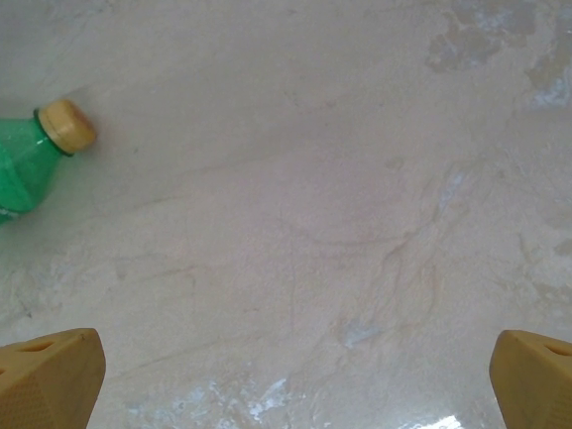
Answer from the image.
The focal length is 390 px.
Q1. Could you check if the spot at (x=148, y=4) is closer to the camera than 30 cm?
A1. yes

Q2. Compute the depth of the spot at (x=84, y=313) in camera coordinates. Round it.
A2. ~25 cm

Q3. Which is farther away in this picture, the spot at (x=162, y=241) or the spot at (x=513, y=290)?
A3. the spot at (x=162, y=241)

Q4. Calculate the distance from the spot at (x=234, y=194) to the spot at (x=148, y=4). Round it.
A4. ~14 cm

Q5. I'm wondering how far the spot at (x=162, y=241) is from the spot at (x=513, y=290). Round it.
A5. ~20 cm

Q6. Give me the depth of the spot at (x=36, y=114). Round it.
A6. ~23 cm

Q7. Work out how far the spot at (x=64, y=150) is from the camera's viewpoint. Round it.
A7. ~23 cm

